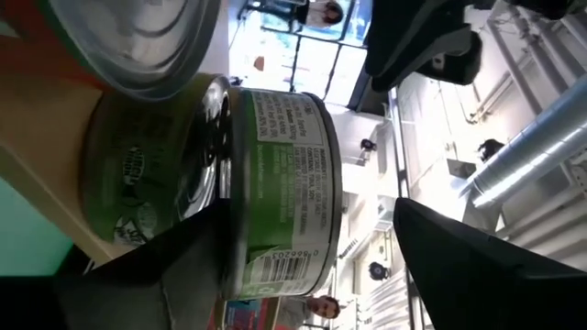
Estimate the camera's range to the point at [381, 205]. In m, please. ~3.86 meters
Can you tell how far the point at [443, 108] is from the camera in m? ~3.47 meters
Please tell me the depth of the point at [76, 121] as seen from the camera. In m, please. ~0.09 meters
